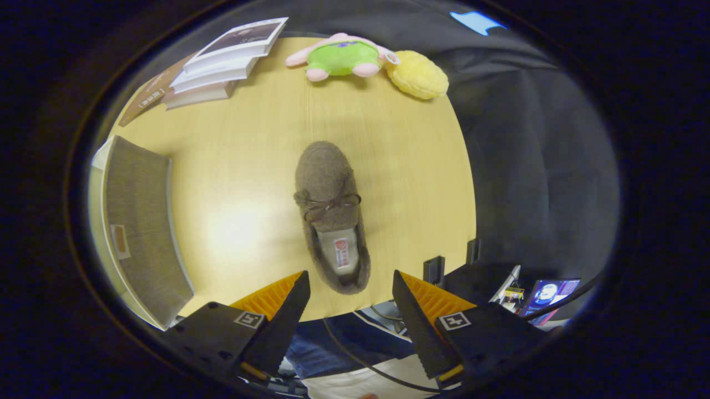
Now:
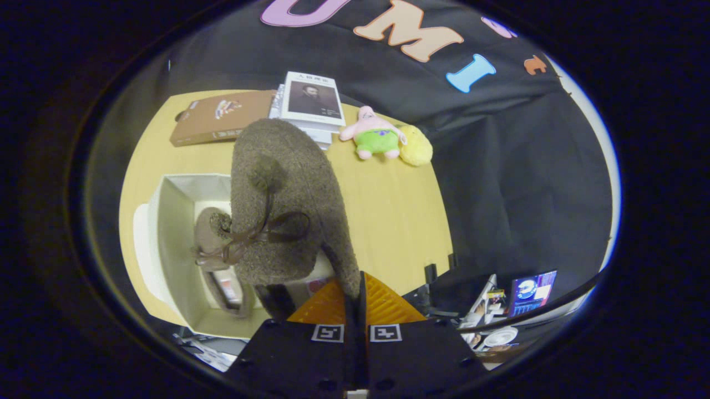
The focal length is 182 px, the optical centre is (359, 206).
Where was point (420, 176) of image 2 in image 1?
[435, 118]
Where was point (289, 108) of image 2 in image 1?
[202, 53]
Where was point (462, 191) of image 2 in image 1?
[496, 153]
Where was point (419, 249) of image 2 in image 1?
[415, 235]
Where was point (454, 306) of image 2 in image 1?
[466, 293]
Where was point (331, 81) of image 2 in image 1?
[283, 19]
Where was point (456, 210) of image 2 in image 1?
[486, 176]
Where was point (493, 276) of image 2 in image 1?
[518, 268]
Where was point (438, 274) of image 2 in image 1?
[447, 271]
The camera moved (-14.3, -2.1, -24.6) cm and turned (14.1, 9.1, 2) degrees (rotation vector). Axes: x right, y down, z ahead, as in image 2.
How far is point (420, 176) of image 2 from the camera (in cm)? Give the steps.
In image 1: (435, 118)
Lens distortion: too large to triangulate
Depth: about 72.2 cm
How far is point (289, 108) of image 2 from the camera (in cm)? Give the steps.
In image 1: (202, 53)
Lens distortion: too large to triangulate
Depth: about 35.3 cm
